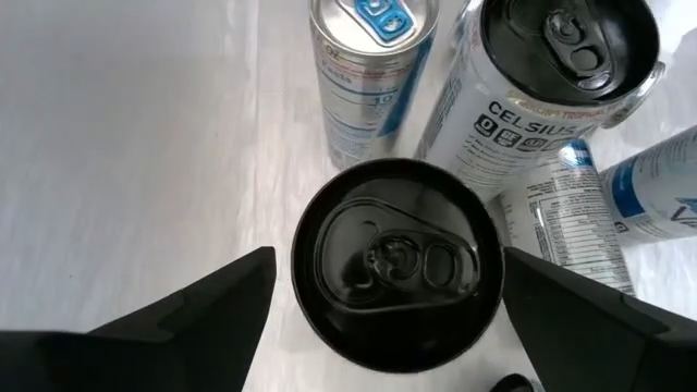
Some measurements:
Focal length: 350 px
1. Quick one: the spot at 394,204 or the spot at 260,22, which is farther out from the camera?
the spot at 260,22
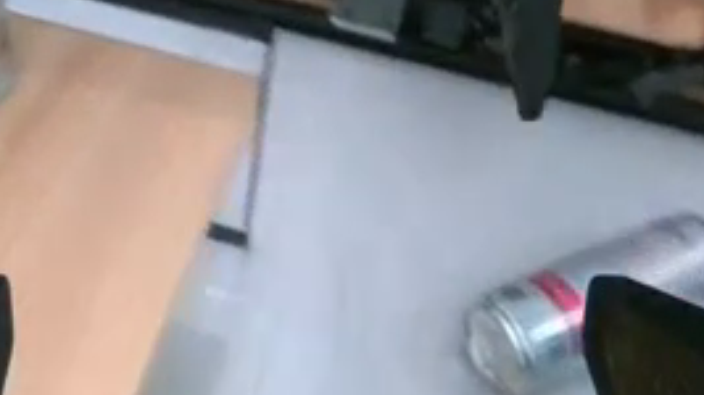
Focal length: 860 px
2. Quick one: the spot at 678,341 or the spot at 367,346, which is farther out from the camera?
the spot at 367,346
